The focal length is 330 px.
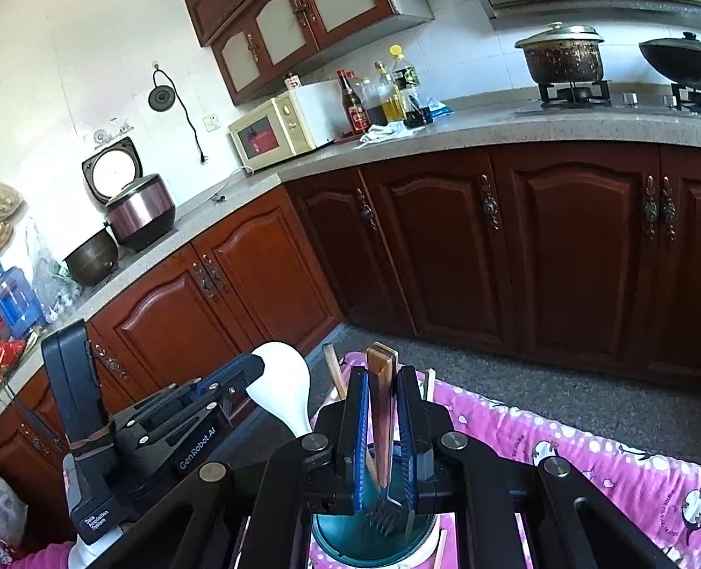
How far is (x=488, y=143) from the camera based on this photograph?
2.096 ft

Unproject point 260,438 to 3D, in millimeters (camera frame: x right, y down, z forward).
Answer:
(-362, 603, 1178)

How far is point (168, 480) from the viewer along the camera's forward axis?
0.125 metres

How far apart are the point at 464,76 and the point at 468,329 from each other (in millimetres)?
958

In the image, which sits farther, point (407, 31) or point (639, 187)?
point (407, 31)

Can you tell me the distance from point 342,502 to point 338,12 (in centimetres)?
132.2

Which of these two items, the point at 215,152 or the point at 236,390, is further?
the point at 215,152

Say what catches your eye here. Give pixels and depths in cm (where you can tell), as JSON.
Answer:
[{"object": "wood-handled fork", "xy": [381, 427]}, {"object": "teal holder", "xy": [372, 537], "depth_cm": 22.9}, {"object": "white spoon", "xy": [283, 389], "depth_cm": 24.2}]

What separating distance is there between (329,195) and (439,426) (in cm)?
106.7

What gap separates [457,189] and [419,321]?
0.563m

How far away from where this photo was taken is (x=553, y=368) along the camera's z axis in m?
0.921

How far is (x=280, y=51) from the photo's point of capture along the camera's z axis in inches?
45.26

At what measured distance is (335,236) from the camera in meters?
1.206

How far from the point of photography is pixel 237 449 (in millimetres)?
1166

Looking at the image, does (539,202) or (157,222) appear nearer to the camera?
(539,202)

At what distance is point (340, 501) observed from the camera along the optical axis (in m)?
0.061

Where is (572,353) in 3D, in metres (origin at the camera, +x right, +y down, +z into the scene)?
(0.660, 0.204, 0.817)

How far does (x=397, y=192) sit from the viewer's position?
2.987 feet
